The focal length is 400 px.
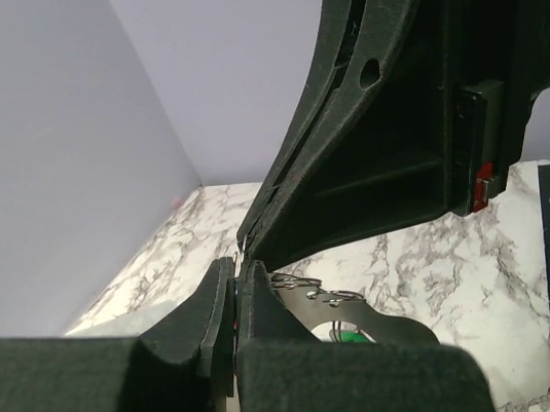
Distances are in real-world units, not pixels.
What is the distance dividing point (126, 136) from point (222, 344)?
32.99 inches

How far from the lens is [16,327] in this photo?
627mm

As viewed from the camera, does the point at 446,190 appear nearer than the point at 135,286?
Yes

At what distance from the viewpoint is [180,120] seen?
3.075 ft

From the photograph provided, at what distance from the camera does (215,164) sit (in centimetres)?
98.1

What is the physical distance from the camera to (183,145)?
0.982 meters

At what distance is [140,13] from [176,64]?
0.116 metres

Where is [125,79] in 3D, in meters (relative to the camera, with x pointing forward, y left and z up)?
(0.840, 0.314, 0.266)

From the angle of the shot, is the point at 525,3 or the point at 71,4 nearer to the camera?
the point at 525,3

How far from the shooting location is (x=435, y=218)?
16.0 centimetres

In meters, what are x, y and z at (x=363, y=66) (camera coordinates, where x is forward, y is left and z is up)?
(0.131, -0.028, 0.044)

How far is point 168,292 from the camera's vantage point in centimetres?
68.6

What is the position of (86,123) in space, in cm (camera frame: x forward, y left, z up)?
(75.6, 35.9, 15.7)

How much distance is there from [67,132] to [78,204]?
0.440 feet

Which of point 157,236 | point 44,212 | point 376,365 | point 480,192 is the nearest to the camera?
point 376,365

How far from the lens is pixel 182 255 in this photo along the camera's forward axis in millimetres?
771

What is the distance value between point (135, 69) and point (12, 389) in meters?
0.929

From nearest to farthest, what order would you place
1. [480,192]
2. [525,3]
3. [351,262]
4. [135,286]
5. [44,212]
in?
[525,3], [480,192], [351,262], [44,212], [135,286]

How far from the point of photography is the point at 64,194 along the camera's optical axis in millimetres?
710

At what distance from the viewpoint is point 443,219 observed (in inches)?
24.08

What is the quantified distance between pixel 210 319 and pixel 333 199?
0.081m

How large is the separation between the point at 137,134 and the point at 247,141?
23.8 cm

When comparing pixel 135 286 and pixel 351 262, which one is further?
pixel 135 286
